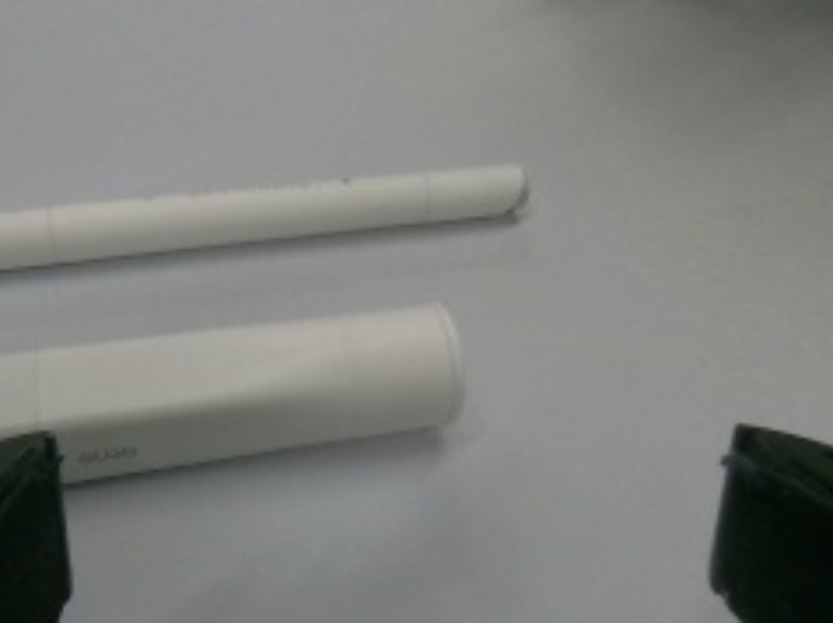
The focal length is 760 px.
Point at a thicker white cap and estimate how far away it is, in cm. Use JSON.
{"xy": [218, 386], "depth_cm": 13.2}
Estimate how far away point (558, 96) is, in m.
0.235
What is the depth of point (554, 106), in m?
0.232
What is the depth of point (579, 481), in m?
0.151
